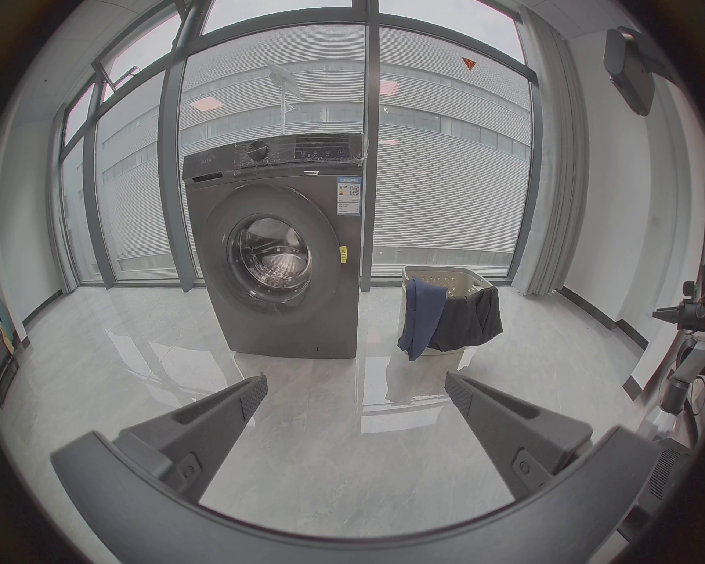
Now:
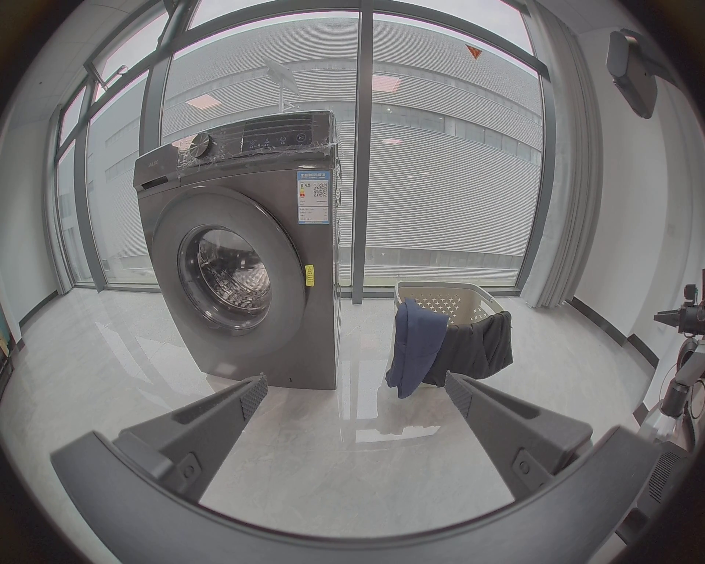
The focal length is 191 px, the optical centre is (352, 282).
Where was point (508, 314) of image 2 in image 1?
[495, 288]
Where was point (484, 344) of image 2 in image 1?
[477, 313]
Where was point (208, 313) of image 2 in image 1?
[250, 290]
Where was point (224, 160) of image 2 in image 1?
[279, 164]
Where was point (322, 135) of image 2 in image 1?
[357, 151]
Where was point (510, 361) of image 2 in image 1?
[500, 330]
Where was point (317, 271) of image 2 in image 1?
[349, 251]
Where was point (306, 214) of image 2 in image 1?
[343, 208]
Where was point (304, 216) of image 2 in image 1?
[341, 209]
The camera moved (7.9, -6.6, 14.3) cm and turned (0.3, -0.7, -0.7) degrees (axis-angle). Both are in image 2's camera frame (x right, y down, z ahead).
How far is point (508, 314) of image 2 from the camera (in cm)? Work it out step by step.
Same point in image 1: (495, 288)
Lens distortion: too large to triangulate
Estimated depth ≈ 50.6 cm
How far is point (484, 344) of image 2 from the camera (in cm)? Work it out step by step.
Same point in image 1: (477, 313)
Lens distortion: too large to triangulate
Estimated depth ≈ 51.7 cm
